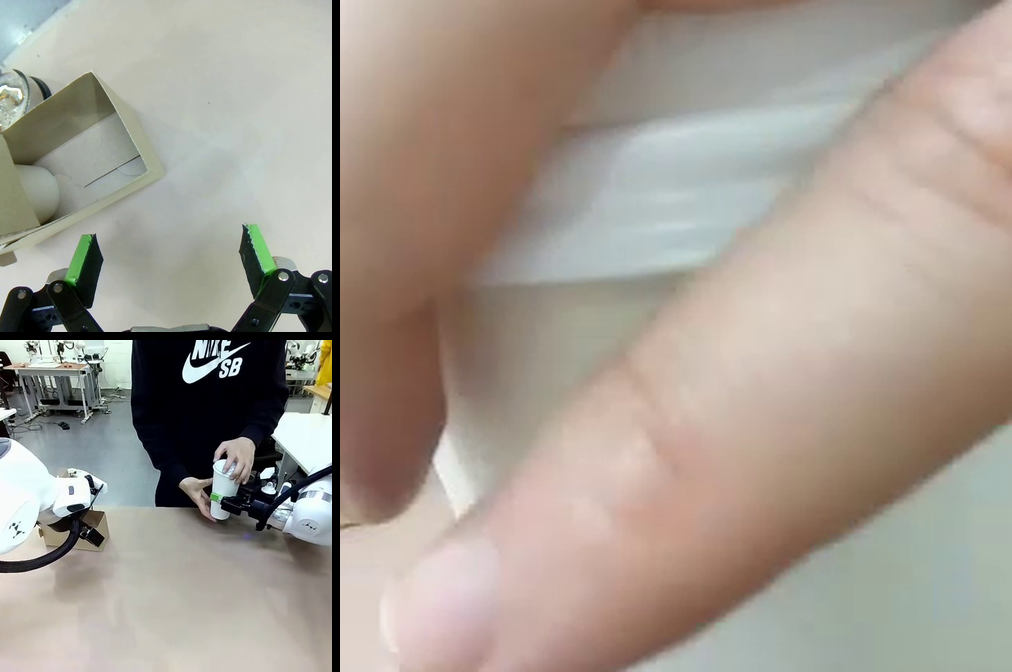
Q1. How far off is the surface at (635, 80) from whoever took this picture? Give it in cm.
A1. 5.8cm.

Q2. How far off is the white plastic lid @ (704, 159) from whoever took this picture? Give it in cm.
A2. 5.9cm.

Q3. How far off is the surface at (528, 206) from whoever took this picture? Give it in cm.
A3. 6.3cm.

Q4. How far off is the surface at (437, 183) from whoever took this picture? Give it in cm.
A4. 5.6cm.

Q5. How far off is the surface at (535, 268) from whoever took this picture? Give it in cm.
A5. 6.4cm.

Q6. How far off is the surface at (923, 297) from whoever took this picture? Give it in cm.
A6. 4.6cm.

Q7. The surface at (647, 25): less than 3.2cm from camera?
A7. No.

